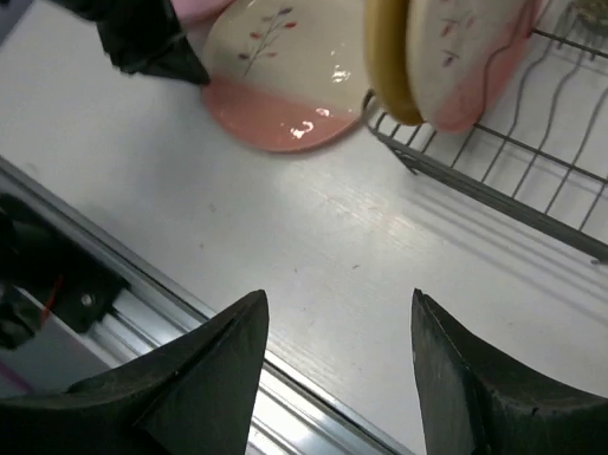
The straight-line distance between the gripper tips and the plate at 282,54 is 42.3 centimeters.
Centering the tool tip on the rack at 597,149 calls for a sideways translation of 22.0 centimeters right.
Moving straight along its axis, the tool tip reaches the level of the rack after 25.0 centimeters.
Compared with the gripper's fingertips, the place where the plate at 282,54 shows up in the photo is higher.
